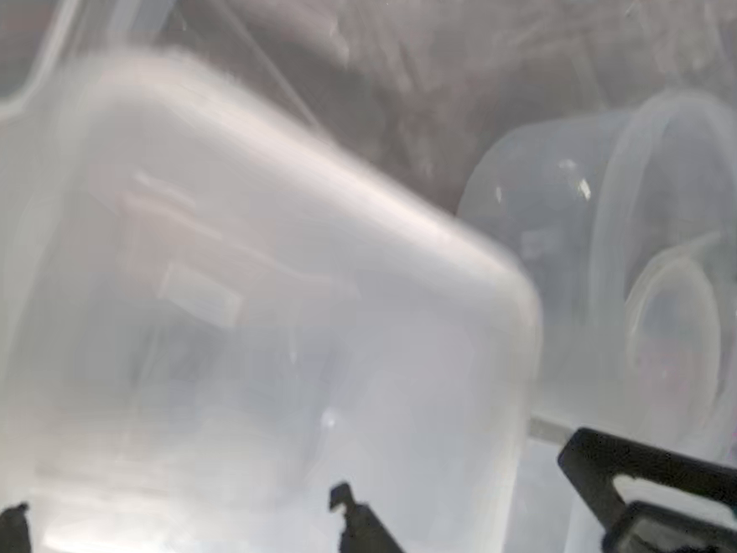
**Let me know the depth of point (381, 542).**
around 8.9 cm

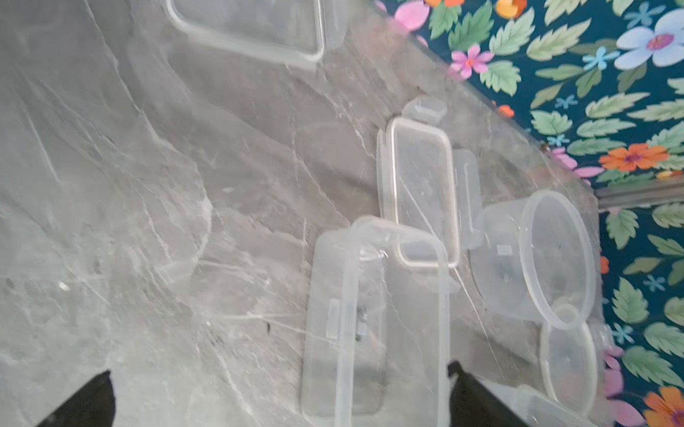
**Let me know the depth of the rectangular box near (376, 344).**
around 37.0 cm

